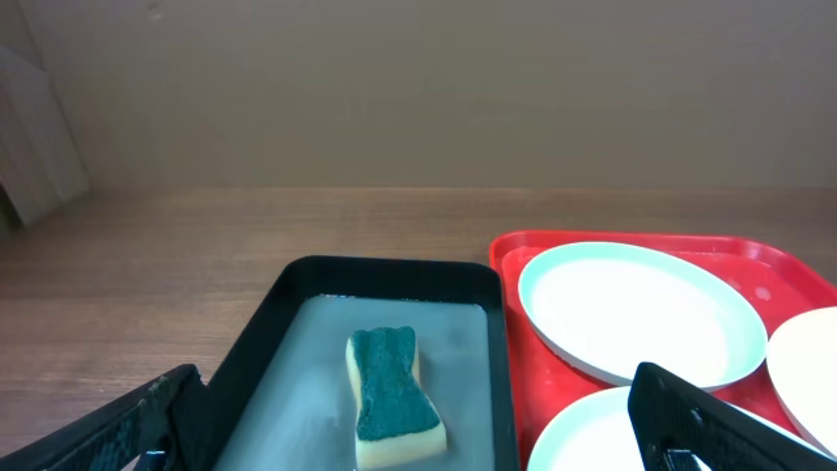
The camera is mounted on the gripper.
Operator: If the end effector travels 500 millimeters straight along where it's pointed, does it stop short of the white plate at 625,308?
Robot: No
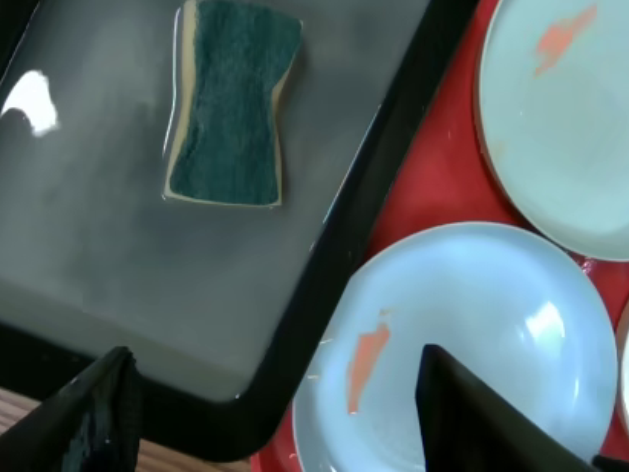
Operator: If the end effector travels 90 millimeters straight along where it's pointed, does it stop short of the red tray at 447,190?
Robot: Yes
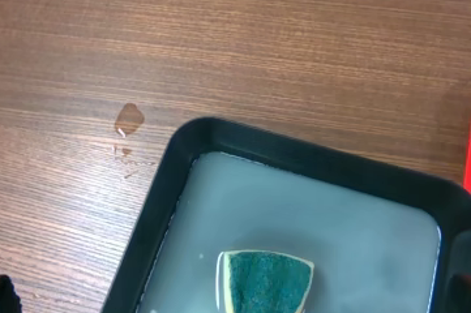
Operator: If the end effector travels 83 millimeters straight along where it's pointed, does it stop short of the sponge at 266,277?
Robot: Yes
